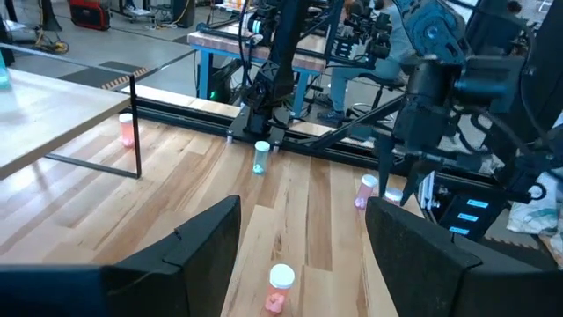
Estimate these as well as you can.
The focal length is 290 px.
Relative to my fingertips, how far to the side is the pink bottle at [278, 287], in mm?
About 16mm to the left.

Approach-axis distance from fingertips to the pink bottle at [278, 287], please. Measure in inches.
The pink bottle at [278, 287]: 5.5in.

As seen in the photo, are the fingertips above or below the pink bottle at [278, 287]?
In the photo, the fingertips are above the pink bottle at [278, 287].

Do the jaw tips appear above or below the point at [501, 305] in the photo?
In the photo, the jaw tips are above the point at [501, 305].

